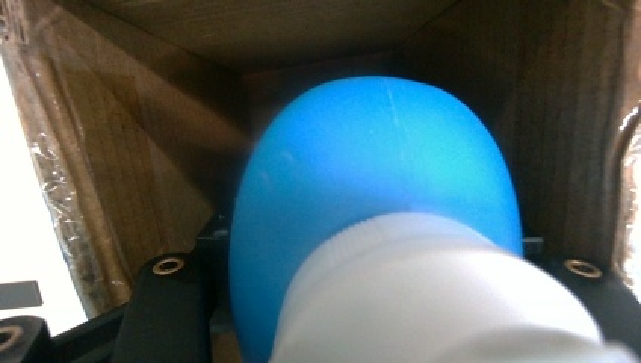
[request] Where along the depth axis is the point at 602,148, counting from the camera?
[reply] About 63 mm.
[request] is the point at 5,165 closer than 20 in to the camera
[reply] Yes.
